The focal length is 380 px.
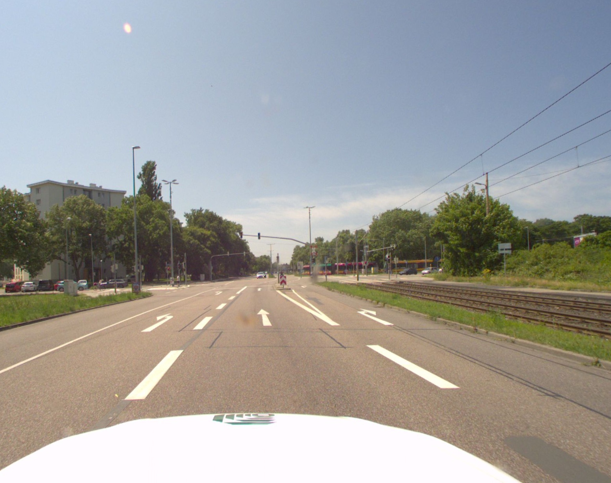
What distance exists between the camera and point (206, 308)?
16.6 m

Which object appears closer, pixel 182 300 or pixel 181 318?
pixel 181 318

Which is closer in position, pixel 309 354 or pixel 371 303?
pixel 309 354

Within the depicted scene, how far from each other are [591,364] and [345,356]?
3.81m

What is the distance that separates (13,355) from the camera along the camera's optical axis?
6988mm

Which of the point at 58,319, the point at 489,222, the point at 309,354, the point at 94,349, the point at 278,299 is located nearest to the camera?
the point at 309,354

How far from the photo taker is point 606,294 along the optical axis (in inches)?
885

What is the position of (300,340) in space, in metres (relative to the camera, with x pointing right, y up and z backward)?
(-0.17, -2.20, -8.54)

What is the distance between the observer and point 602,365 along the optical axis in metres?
6.73

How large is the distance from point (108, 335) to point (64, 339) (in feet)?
3.62

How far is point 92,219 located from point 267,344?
73.8m

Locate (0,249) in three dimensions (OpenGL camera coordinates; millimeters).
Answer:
(-30215, -646, -32826)

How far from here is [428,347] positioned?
8046 mm

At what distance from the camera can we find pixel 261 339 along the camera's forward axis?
845 cm

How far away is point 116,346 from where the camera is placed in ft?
25.4

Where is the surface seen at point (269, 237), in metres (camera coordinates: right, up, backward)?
(-5.05, 0.53, -48.95)

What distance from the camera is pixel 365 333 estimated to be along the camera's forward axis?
32.0 ft

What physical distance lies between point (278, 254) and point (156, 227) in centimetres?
3320

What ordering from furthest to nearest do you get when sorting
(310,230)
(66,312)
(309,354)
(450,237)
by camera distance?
(310,230) → (450,237) → (66,312) → (309,354)

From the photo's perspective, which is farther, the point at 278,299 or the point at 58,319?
the point at 278,299

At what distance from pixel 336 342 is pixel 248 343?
1.91 metres

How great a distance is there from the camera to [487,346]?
27.0 feet

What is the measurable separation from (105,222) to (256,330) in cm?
7545
